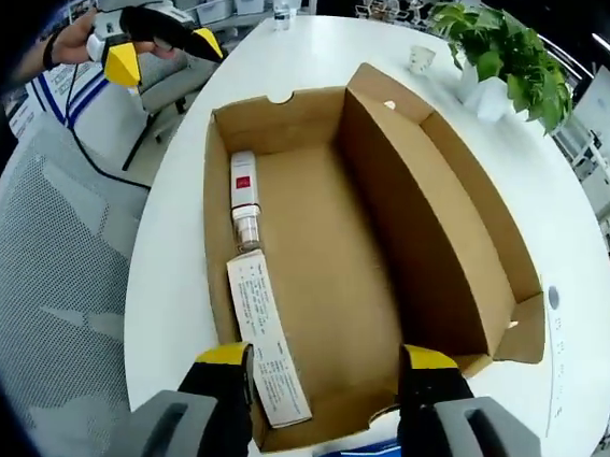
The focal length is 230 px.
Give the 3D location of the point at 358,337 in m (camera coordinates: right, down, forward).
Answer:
(0.047, 0.097, 0.183)

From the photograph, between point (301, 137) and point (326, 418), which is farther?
point (301, 137)

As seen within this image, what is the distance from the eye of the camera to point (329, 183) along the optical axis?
10.33 inches

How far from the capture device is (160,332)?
185 millimetres

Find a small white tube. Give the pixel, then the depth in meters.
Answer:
(244, 190), 0.224 meters

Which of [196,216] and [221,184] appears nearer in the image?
[221,184]

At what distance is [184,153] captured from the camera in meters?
0.303

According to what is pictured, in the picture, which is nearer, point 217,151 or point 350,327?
point 350,327

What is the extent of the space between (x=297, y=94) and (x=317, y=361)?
26.6 centimetres

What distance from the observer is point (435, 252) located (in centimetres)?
14.8

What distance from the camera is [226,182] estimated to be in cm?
22.3

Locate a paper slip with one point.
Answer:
(267, 336)

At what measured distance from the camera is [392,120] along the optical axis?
0.729ft

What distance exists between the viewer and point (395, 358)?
17.1 cm

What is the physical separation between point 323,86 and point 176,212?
34.9 centimetres

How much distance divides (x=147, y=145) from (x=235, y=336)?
6.397 ft

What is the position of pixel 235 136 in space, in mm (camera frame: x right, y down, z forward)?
(-82, -107, 239)

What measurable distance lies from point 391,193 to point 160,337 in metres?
0.271

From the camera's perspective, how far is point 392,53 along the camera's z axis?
547mm
